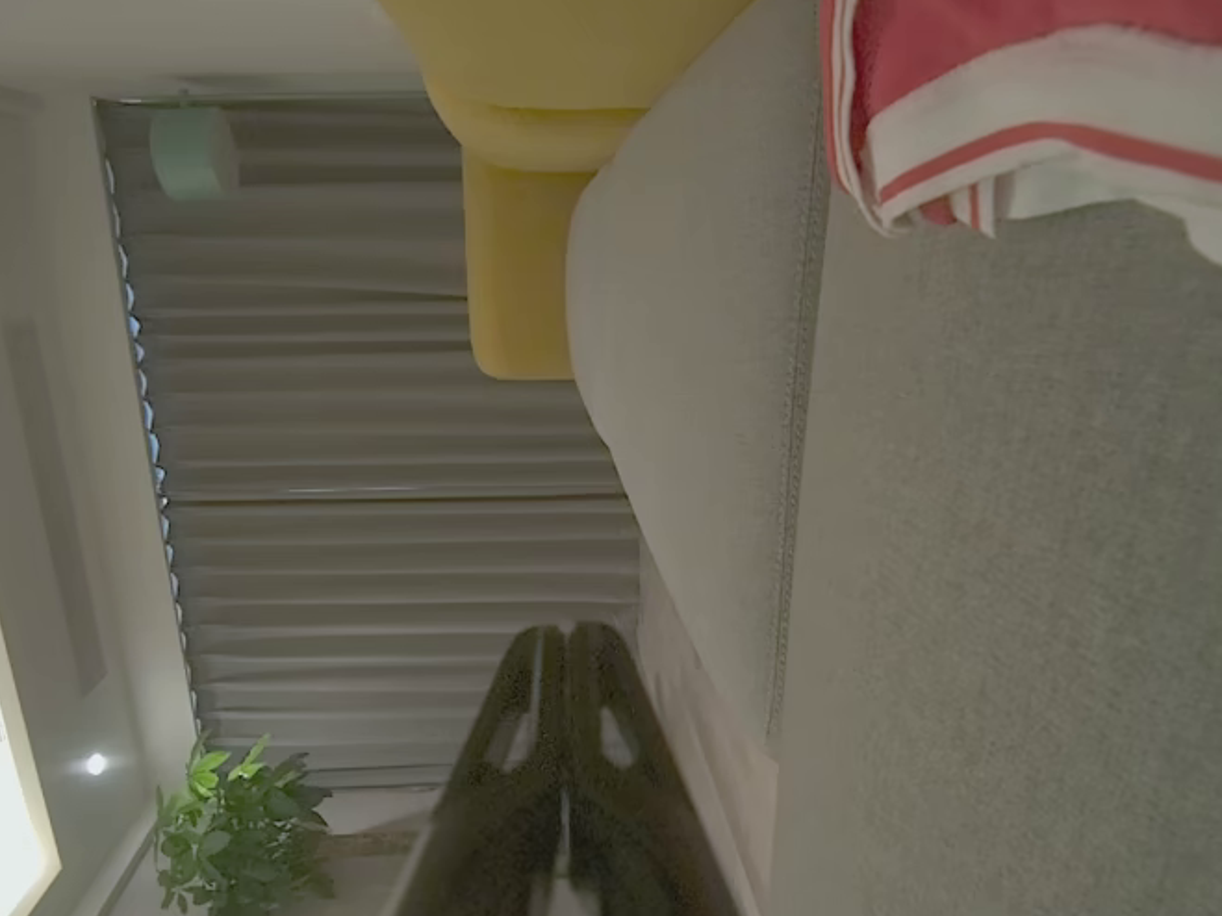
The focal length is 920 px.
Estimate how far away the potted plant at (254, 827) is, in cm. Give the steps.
Actual size ≈ 72.4 cm
Endpoints: (164, 897), (311, 784)
Size in pixels = √((311 - 164)² + (897 - 784)²) = 185 px
Distance = focal length × actual size / size in pixels = 920 × 72.4 / 185 = 360.0 cm
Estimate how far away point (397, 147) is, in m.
3.329
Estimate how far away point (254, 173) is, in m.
3.350
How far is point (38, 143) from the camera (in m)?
3.281
